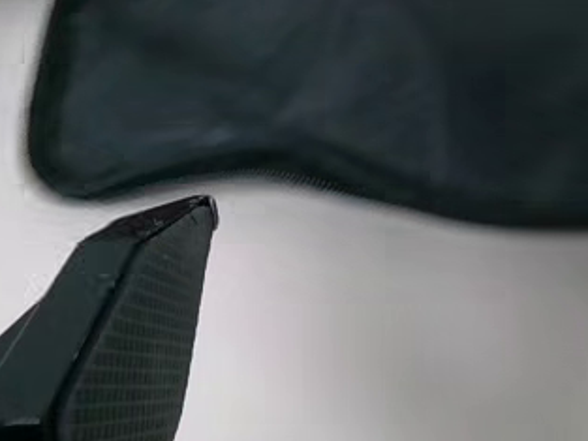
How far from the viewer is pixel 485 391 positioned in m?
0.156

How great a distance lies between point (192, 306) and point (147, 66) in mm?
160

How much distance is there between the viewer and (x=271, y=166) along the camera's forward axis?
0.673 feet

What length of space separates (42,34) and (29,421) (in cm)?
24.5

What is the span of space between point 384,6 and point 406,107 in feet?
0.116

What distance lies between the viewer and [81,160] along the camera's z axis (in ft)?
0.778

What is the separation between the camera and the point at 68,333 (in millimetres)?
70

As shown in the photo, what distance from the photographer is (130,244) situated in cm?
8.1

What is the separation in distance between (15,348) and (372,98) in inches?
5.72

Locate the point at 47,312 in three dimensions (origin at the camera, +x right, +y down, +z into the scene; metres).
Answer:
(-0.023, 0.008, 0.072)

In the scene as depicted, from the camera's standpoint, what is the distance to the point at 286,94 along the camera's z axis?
0.693 feet

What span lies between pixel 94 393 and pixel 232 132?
0.150m

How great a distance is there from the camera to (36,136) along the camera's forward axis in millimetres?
251

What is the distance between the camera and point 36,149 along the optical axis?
0.816 ft

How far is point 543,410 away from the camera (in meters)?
0.148

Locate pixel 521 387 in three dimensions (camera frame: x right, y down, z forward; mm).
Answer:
(47, 35, 153)

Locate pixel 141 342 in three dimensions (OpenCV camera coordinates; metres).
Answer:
(-0.015, 0.012, 0.079)

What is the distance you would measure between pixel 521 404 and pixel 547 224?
41 millimetres
